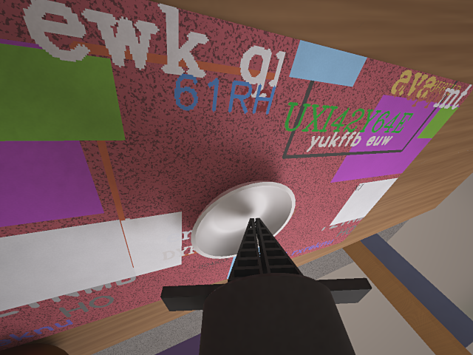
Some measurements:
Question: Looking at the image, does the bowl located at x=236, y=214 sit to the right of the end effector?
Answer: Nope.

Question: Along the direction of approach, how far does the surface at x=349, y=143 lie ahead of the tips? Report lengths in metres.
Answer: 0.034 metres.

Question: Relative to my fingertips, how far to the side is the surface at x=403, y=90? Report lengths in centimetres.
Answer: Right by 10.8 centimetres.

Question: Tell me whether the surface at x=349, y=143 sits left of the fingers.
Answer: Nope.

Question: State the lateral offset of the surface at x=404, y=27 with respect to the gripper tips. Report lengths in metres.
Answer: Right by 0.081 metres.

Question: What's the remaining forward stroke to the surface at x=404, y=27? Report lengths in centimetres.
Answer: 3.2 centimetres.

